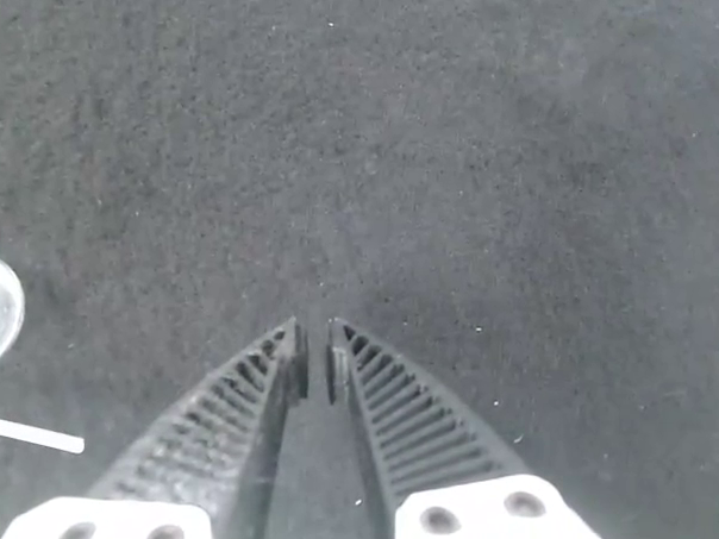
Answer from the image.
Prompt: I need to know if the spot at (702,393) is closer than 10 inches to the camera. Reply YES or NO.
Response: YES

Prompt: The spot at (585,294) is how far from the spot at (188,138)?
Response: 5.4 inches

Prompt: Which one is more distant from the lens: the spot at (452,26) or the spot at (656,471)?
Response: The spot at (452,26)

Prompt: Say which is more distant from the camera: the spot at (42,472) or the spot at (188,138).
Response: The spot at (188,138)

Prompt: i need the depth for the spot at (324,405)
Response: 6.2 inches

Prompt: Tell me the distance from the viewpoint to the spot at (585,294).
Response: 6.7 inches

